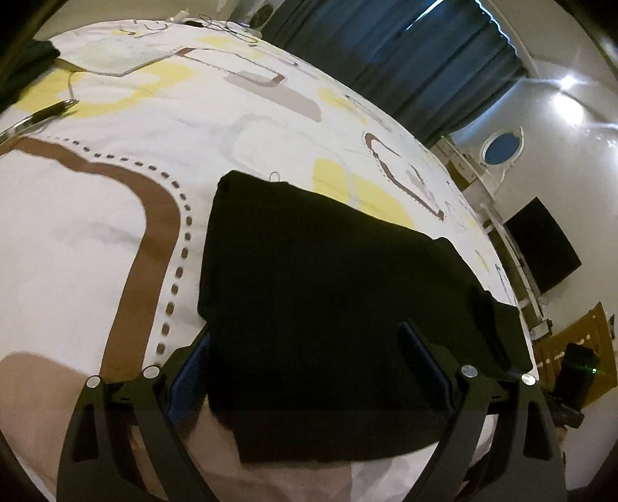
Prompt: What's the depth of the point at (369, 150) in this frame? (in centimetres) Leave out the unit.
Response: 43.1

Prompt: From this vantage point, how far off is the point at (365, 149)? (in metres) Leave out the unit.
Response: 0.427

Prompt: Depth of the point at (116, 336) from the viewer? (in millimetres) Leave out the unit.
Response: 70

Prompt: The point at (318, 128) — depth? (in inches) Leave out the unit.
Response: 13.5

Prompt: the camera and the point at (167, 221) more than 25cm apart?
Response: nope

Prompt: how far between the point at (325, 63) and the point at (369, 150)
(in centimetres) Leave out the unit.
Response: 266.1

